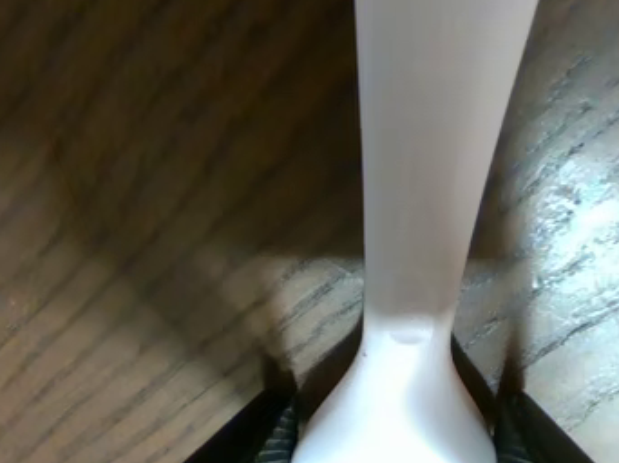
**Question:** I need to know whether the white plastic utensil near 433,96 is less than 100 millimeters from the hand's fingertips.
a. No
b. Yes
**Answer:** b. Yes

